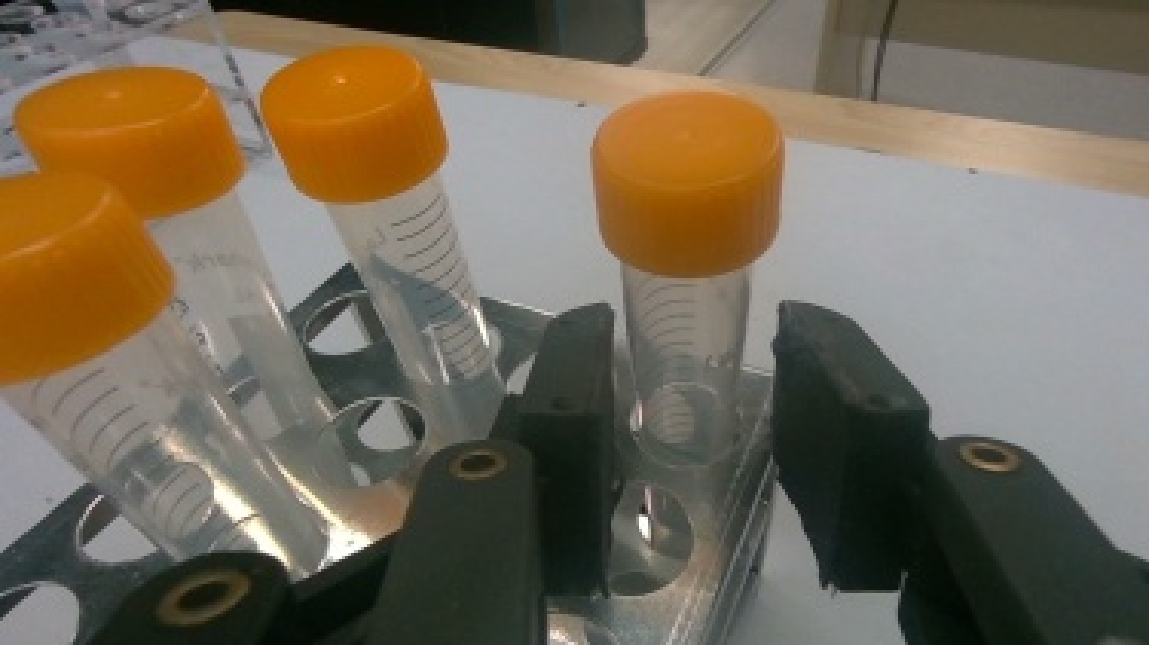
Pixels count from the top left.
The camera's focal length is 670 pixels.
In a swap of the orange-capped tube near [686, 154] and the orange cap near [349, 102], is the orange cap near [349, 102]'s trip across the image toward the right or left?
right
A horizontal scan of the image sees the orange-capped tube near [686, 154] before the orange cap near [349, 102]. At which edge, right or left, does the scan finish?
left
